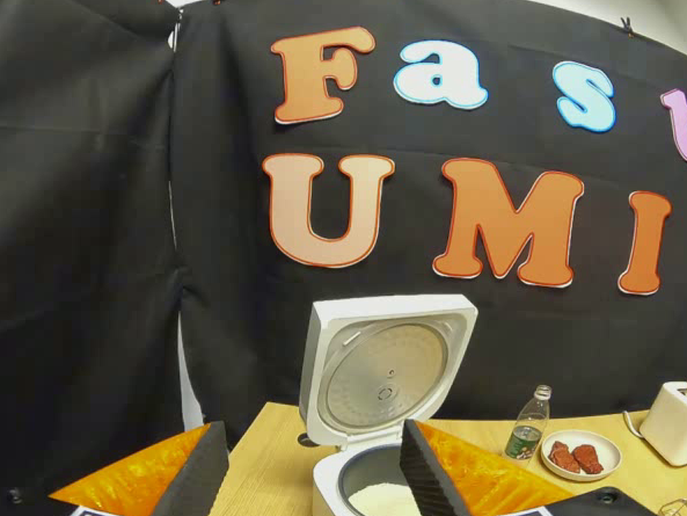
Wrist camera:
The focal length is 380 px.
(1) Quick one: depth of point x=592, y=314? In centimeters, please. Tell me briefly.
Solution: The z-distance from the camera to point x=592, y=314 is 79 cm.
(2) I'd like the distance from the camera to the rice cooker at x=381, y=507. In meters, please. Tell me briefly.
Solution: From the viewpoint of this photo, the rice cooker at x=381, y=507 is 0.43 m away.
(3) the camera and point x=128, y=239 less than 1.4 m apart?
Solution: yes
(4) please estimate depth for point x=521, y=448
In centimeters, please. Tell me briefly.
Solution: The range from the camera to point x=521, y=448 is 54 cm.
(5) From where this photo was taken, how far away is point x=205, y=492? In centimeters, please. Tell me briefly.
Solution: From the viewpoint of this photo, point x=205, y=492 is 10 cm away.
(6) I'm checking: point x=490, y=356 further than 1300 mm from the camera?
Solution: no
